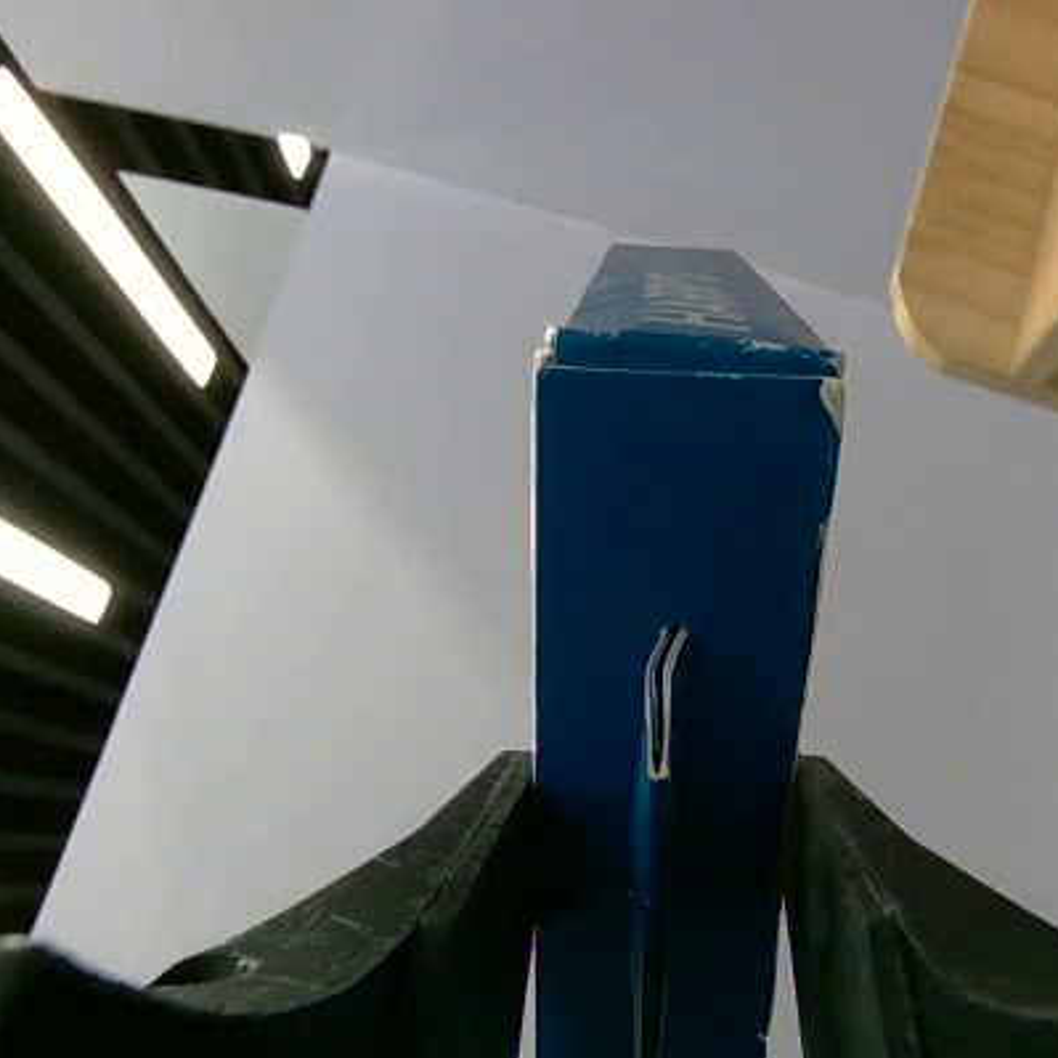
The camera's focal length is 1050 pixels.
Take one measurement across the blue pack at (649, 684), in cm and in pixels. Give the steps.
Actual size ≈ 3.2 cm
Endpoints: (537, 682), (805, 688)
Size in pixels = √((805 − 537)² + (688 − 682)²) = 268 px
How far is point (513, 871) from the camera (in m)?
0.117
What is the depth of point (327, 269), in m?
0.912
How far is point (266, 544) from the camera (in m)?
0.864
